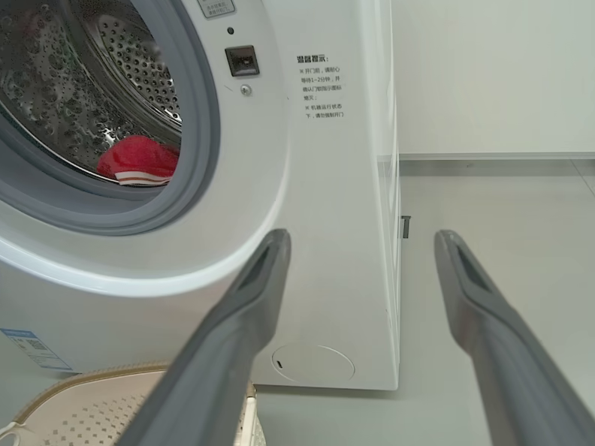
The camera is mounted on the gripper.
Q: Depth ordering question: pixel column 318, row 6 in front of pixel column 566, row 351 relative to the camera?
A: Yes.
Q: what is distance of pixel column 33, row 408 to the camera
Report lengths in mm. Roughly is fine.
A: 435 millimeters.
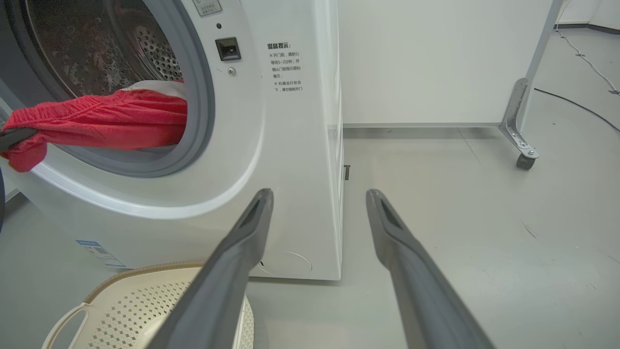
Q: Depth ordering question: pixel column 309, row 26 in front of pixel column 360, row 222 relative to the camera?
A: Yes.
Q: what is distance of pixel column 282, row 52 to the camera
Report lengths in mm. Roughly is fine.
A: 219 millimeters.
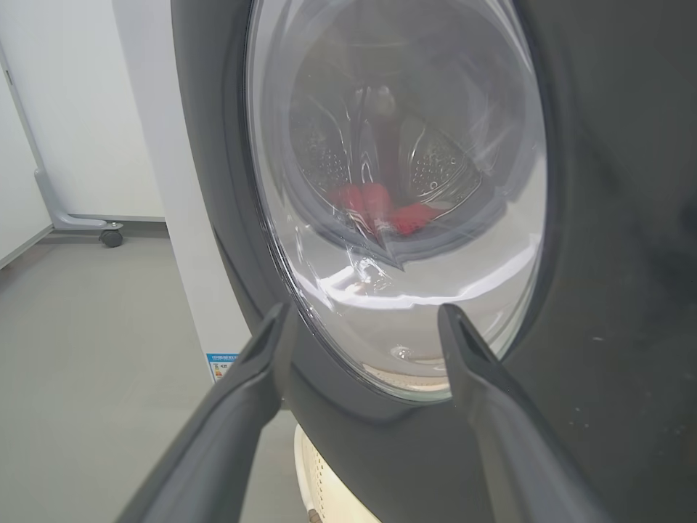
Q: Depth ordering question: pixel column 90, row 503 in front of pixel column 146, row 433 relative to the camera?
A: Yes.
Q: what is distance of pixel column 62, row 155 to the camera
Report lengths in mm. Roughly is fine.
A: 997 millimeters.
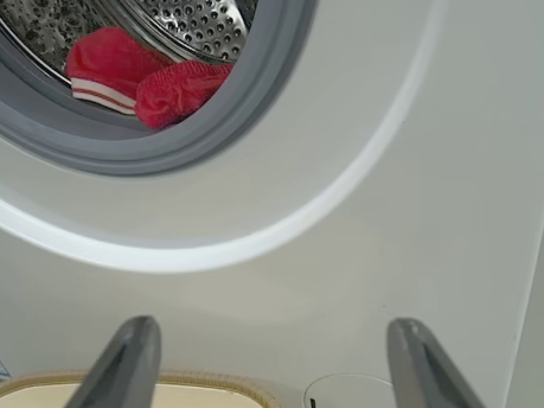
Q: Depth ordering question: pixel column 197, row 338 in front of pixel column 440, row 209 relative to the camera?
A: No.
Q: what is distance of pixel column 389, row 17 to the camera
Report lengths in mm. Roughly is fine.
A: 326 millimeters.
